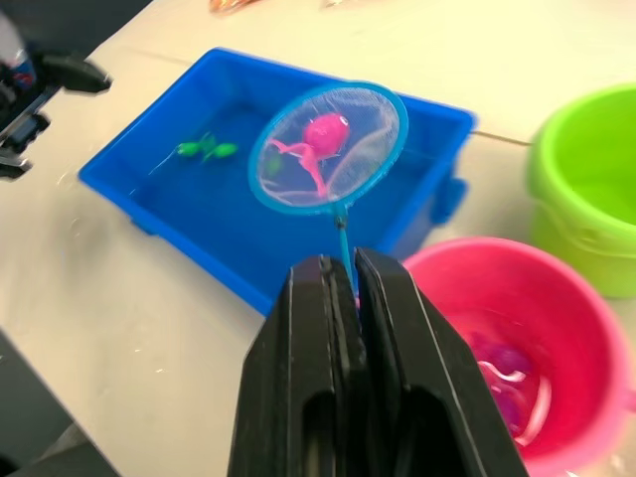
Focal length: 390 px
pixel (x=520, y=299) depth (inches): 8.3
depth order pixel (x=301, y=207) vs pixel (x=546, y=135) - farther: pixel (x=546, y=135)
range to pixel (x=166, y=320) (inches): 13.1
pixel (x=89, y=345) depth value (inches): 13.5
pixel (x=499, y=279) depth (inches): 8.3
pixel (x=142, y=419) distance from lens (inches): 11.4
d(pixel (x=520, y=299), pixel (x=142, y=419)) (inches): 10.9
